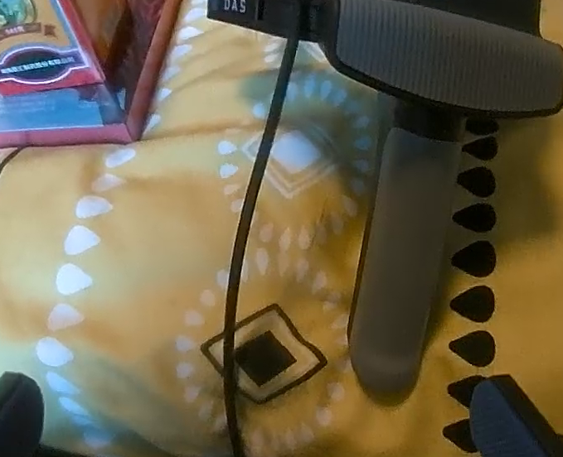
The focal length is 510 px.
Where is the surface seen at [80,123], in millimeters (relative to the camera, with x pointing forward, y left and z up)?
(266, 113, 60)

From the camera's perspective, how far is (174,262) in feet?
0.724

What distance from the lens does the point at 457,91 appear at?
0.146 metres

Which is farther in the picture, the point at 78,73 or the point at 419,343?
the point at 78,73

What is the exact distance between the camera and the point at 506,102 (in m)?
0.147

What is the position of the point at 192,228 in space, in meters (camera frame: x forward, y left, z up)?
(0.228, 0.040, 0.000)

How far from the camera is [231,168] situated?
242 millimetres

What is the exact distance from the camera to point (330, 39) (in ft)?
0.480

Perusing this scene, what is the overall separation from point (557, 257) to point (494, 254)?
0.096ft

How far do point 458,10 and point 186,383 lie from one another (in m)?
0.180

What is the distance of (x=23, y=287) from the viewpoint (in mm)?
221

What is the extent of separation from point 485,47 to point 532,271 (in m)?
0.100

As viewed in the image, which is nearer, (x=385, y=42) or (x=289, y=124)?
(x=385, y=42)

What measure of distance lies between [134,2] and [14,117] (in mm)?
116

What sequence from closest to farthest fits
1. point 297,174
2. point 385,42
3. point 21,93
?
point 385,42 < point 297,174 < point 21,93

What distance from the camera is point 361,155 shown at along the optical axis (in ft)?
0.778

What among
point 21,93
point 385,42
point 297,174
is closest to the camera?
point 385,42

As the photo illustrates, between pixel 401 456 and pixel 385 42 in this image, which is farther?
pixel 401 456

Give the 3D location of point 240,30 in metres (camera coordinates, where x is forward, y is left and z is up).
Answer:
(0.302, 0.025, 0.125)

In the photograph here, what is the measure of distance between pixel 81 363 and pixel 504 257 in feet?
0.621

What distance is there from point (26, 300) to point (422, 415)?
0.185 meters

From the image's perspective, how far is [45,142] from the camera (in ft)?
0.897

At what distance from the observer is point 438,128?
16.4cm
